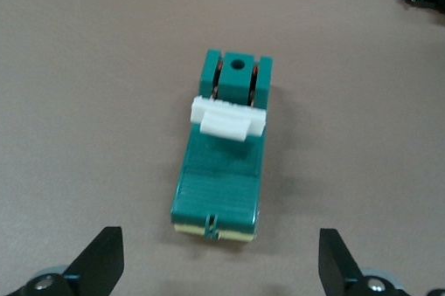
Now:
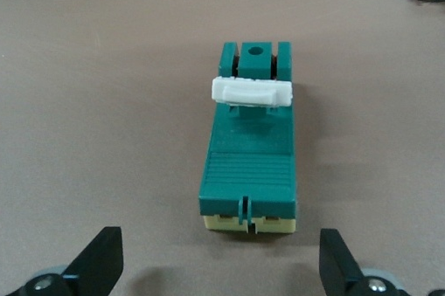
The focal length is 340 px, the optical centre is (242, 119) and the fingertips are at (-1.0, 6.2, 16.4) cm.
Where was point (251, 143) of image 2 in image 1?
[223, 161]
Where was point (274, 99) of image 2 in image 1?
[247, 133]
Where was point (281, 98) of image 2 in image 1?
[254, 128]
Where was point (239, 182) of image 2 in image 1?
[208, 200]
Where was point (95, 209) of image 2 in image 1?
[75, 202]
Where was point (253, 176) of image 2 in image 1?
[221, 196]
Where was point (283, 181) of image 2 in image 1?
[247, 203]
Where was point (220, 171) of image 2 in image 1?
[192, 187]
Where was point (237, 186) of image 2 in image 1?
[206, 204]
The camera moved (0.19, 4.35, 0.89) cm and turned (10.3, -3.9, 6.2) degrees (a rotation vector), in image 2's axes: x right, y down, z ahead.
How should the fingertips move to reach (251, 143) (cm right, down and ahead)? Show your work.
Match in image 1: (223, 161)
Lens distortion: small
Corrected for the turn = (223, 161) rotated by (-10.3, 3.9, -6.2) degrees = (254, 226)
Parallax in y = 226 − 143 = 83 px
Pixels from centre = 226 − 119 = 107 px
Depth = (focal length × move down − pixels from centre × move ahead) ÷ parallax = (340 × 4.35 − 107 × 0.89) ÷ 83 = (1479 − 95.23) ÷ 83 = 1383.77 ÷ 83 = 16.7 cm
Right of the camera = (x − centre x) × depth ÷ focal length = (251 − 242) × 16.7 ÷ 340 = 0.4 cm
Down from the camera = (y − centre y) × depth ÷ focal length = (143 − 119) × 16.7 ÷ 340 = 1.2 cm
From the fingertips = (right, down, depth) − fingertips = (0.4, 1.2, 16.7) − (-1.0, 6.2, 16.4) = (1.4, -5.0, 0.3) cm
Between the fingers? no
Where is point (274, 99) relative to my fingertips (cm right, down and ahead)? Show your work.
Match in image 1: (247, 133)
Lens distortion: small
Corrected for the turn = (247, 133) rotated by (-10.3, 3.9, -6.2) degrees = (276, 193)
Parallax in y = 193 − 99 = 94 px
Pixels from centre = 193 − 119 = 74 px
Depth = (focal length × move down − pixels from centre × move ahead) ÷ parallax = (340 × 4.35 − 74 × 0.89) ÷ 94 = (1479 − 65.86) ÷ 94 = 1413.14 ÷ 94 = 15.0 cm
Right of the camera = (x − centre x) × depth ÷ focal length = (274 − 242) × 15.0 ÷ 340 = 1.4 cm
Down from the camera = (y − centre y) × depth ÷ focal length = (99 − 119) × 15.0 ÷ 340 = -0.9 cm
From the fingertips = (right, down, depth) − fingertips = (1.4, -0.9, 15.0) − (-1.0, 6.2, 16.4) = (2.4, -7.1, -1.4) cm
Between the fingers? no
